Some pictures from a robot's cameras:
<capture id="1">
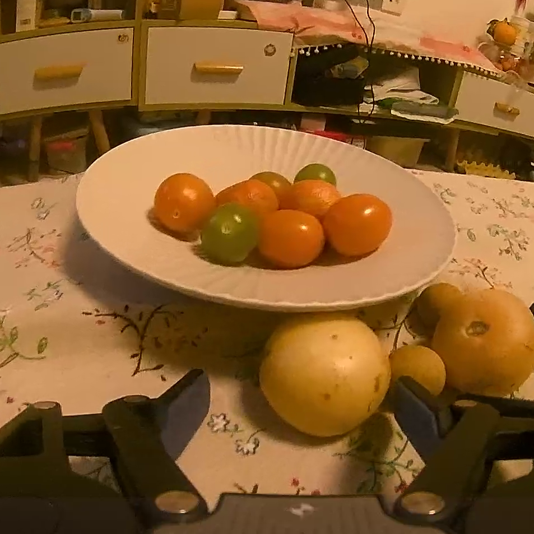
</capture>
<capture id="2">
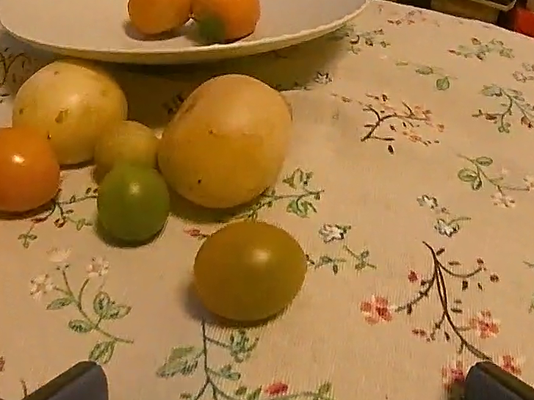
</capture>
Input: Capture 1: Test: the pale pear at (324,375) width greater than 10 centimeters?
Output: Nope
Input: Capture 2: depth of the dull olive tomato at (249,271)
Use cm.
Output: Approx. 15.0 centimeters
